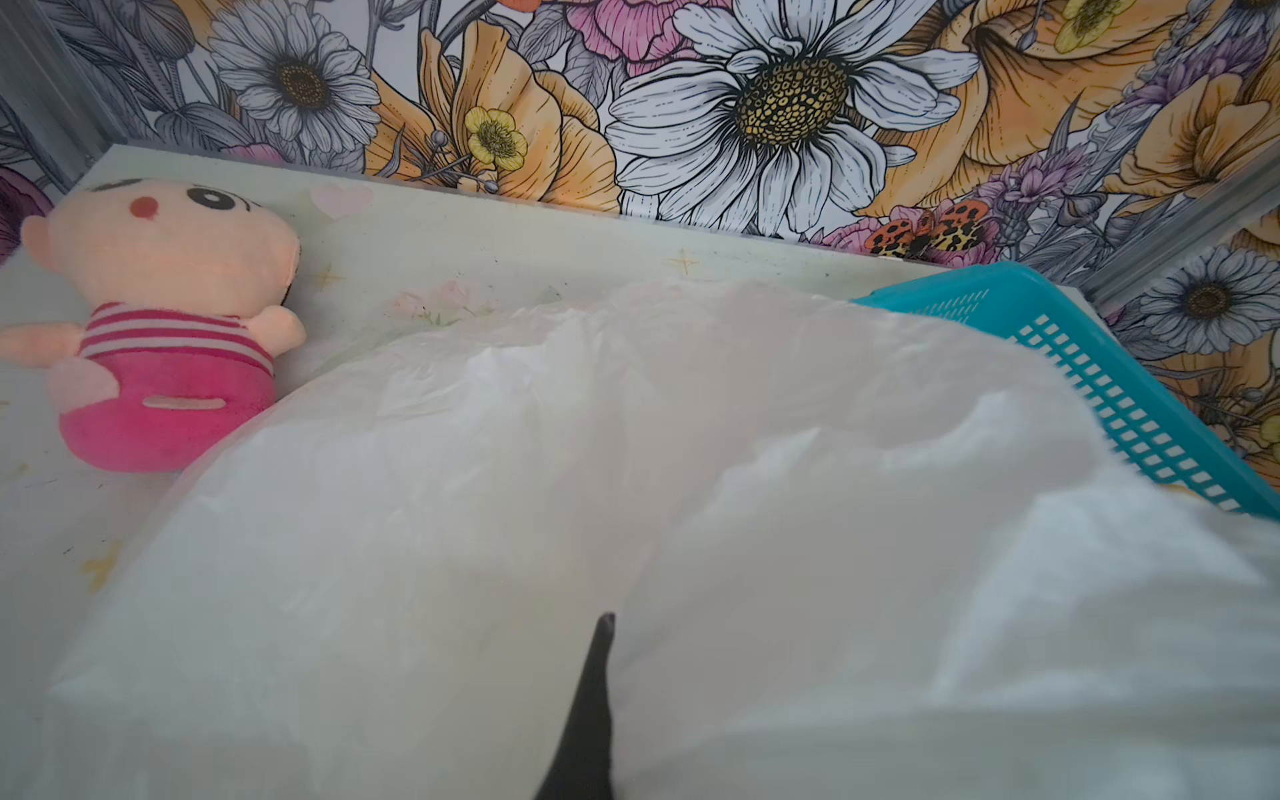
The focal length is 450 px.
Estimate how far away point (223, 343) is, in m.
0.263
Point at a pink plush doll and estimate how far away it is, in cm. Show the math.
Position in the image: (180, 259)
Edges: (134, 471), (172, 182)
Size in the image = sqrt((172 - 134)**2 + (471 - 182)**2) = 291 px
True size ~ 16.4 cm
Depth = focal length * true size / size in the image = 450 * 16.4 / 291 = 25.4 cm
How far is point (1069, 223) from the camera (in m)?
0.574
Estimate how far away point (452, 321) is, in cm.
37.4
